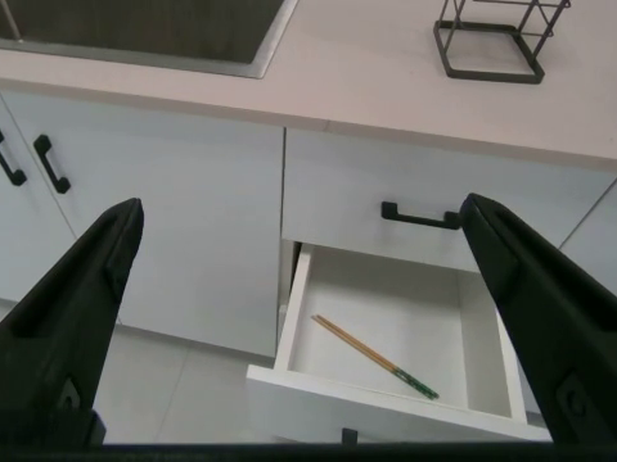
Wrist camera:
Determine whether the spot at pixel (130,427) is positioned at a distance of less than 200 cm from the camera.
Yes
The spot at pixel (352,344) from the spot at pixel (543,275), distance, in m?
0.666 m
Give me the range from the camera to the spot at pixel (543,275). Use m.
0.100 m
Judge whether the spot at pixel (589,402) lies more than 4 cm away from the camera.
Yes
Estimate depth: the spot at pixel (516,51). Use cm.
61.2 cm
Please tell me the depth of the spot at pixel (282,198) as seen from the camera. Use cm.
59.4 cm
